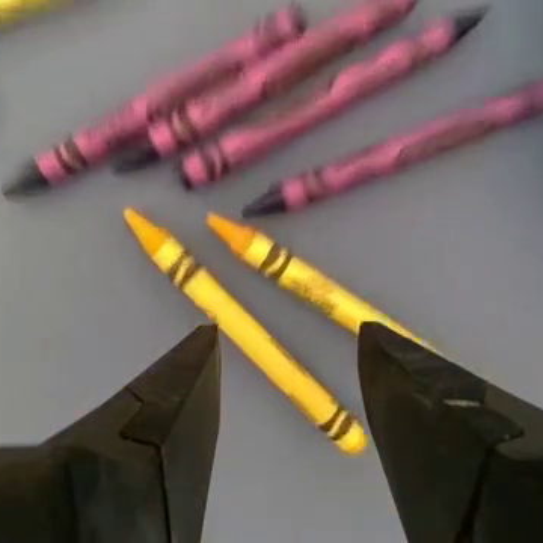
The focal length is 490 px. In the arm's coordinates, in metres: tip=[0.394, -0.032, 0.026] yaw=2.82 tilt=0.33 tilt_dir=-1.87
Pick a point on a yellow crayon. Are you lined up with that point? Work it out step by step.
Yellow crayon: pixel (187, 273)
Going straight down, the gripper lands at: (278, 332)
Error right in the picture ~ -0.024 m
Error up in the picture ~ 0.016 m
Picture right, in the arm's axes = (cos(yaw), sin(yaw)) = (cos(2.82), sin(2.82)) = (-0.949, 0.316)
Picture up, in the arm's axes = (-sin(yaw), cos(yaw)) = (-0.316, -0.949)
Move = error right * picture right + error up * picture up = -0.024 * (-0.949, 0.316) + 0.016 * (-0.316, -0.949) = (0.018, -0.023) m
New position = tip + move = (0.394, -0.032) + (0.018, -0.023) = (0.412, -0.055) m
Distance to move = sqrt(0.018**2 + (-0.023)**2) = 0.029 m
Lined up (within 0.02 m)? 0.029 >= 0.02, so no
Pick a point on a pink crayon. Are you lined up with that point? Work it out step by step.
Pink crayon: pixel (459, 128)
Going straight down, the gripper lands at: (278, 332)
Error right in the picture ~ 0.049 m
Error up in the picture ~ 0.056 m
Picture right, in the arm's axes = (cos(yaw), sin(yaw)) = (cos(2.82), sin(2.82)) = (-0.949, 0.316)
Picture up, in the arm's axes = (-sin(yaw), cos(yaw)) = (-0.316, -0.949)
Move = error right * picture right + error up * picture up = 0.049 * (-0.949, 0.316) + 0.056 * (-0.316, -0.949) = (-0.064, -0.038) m
New position = tip + move = (0.394, -0.032) + (-0.064, -0.038) = (0.330, -0.070) m
Distance to move = sqrt((-0.064)**2 + (-0.038)**2) = 0.074 m
Lined up (within 0.02 m)? 0.074 >= 0.02, so no
